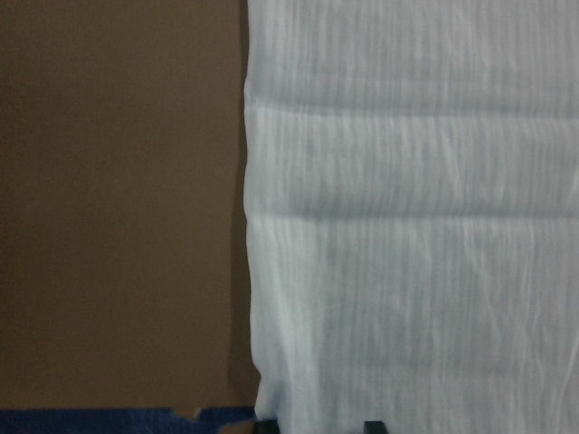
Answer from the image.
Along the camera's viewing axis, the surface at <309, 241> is sixteen centimetres out.
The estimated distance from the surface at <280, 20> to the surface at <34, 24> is nine centimetres.
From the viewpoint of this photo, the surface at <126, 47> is sixteen centimetres away.
